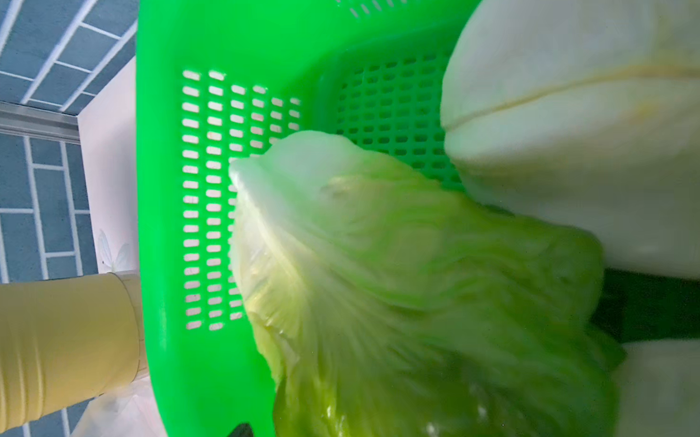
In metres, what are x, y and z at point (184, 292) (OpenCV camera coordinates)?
(-0.093, 0.040, 0.181)

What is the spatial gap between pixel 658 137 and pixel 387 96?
140mm

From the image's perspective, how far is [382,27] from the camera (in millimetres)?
186

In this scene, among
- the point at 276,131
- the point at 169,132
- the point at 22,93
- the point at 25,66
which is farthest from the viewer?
the point at 22,93

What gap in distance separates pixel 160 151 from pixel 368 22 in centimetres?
12.8

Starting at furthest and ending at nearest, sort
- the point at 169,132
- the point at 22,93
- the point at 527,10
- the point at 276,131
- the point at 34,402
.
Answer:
1. the point at 22,93
2. the point at 34,402
3. the point at 276,131
4. the point at 169,132
5. the point at 527,10

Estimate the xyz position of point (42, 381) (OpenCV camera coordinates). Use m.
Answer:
(-0.241, 0.120, 0.248)

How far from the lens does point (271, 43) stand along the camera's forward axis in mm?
189

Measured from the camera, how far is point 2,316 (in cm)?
24.5

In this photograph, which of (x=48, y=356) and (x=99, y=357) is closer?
(x=48, y=356)

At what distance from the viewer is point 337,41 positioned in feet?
0.652

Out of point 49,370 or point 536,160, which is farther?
point 49,370

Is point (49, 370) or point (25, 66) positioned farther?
point (25, 66)

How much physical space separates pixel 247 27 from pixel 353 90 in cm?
6.4

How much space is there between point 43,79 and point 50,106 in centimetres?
7.6

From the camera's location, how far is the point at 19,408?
24.0 cm

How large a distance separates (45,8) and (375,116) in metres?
0.360

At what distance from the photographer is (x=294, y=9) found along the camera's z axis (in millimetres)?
178

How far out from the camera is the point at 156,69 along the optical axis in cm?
16.6

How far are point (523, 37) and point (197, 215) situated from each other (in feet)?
0.551

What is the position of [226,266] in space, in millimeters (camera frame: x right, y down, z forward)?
(-74, 28, 193)

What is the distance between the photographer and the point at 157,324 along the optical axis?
6.86 inches

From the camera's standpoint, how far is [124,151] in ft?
1.378
